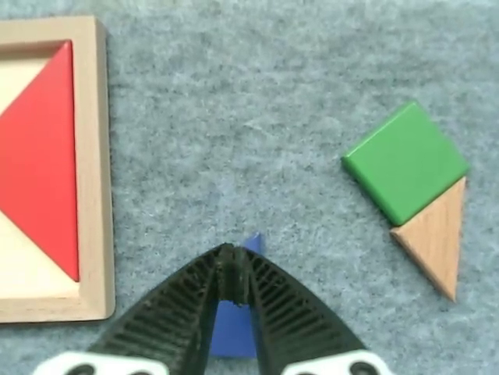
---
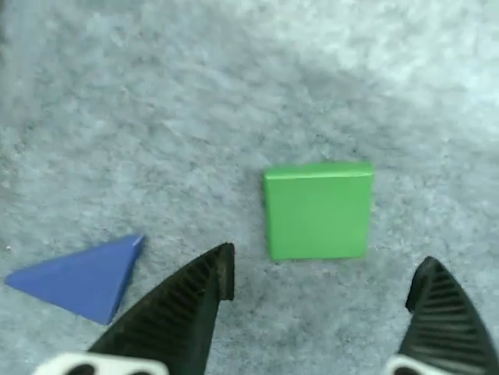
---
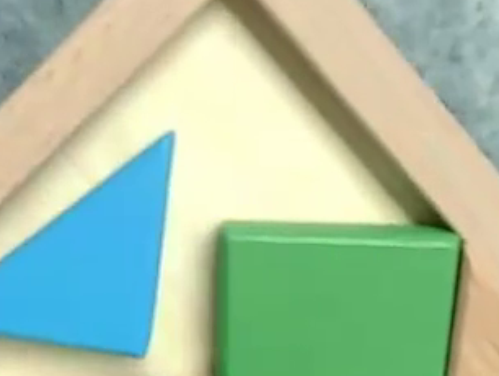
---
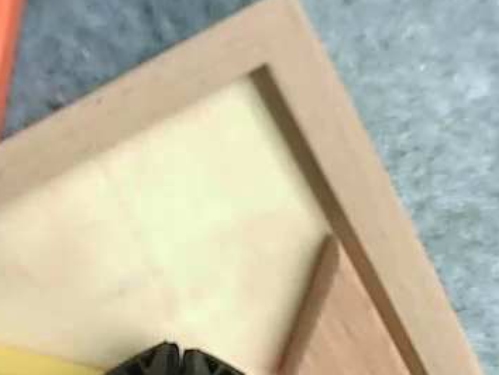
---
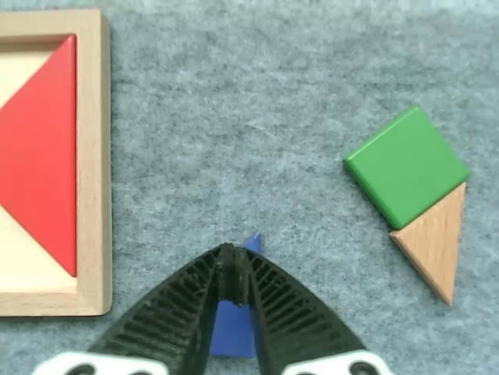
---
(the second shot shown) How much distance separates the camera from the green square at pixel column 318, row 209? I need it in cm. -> 11.8
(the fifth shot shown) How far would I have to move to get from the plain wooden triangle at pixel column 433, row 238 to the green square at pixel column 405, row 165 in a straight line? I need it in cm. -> 2.9
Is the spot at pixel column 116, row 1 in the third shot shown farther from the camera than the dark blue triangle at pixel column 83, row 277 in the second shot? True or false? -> False
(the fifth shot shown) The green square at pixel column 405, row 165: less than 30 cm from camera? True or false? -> True
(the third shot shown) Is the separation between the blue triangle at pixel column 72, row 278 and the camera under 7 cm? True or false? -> False
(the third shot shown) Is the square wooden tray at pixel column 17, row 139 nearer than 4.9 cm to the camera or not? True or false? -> False
